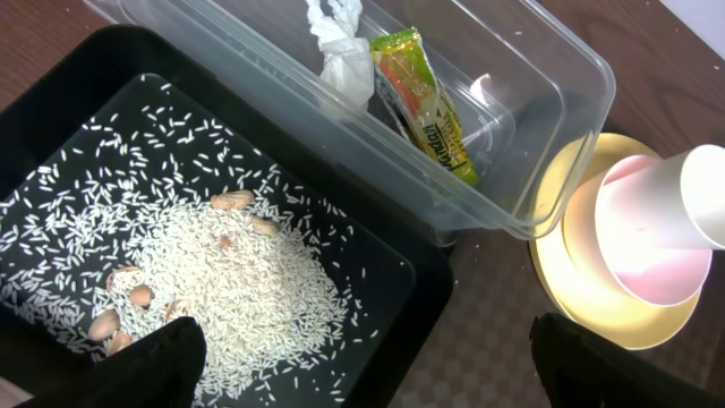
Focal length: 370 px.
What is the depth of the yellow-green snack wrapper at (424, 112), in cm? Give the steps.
Real span ≈ 3.8 cm
Edge pixels: (406, 121), (450, 100)
Span in pixels = √((450 - 406)² + (121 - 100)²) = 49 px
Depth = focal length · real span / span in pixels = 370 · 3.8 / 49 = 28.7 cm
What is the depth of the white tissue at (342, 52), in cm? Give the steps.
Real span ≈ 3.3 cm
Edge pixels: (324, 56), (368, 48)
Span in pixels = √((368 - 324)² + (56 - 48)²) = 45 px
Depth = focal length · real span / span in pixels = 370 · 3.3 / 45 = 27.1 cm
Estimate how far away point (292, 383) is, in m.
0.243
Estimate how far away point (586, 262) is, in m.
0.299
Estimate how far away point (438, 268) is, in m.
0.264
